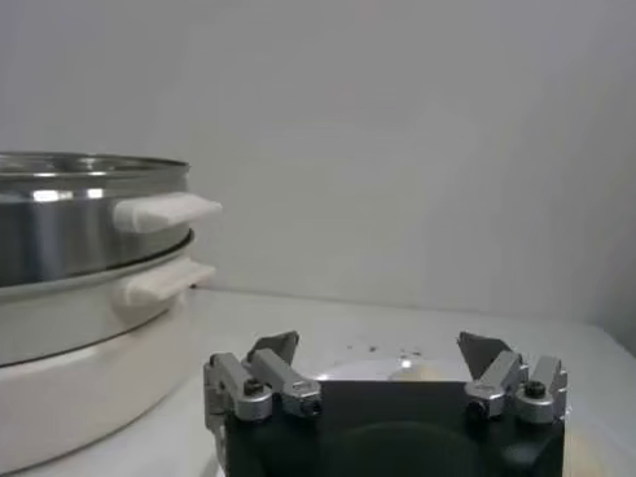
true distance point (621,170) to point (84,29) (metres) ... 0.82
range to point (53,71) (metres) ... 0.73
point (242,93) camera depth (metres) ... 0.65
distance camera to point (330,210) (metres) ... 0.66
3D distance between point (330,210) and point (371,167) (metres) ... 0.09
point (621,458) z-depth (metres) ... 0.35
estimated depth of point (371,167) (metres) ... 0.63
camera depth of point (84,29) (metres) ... 0.70
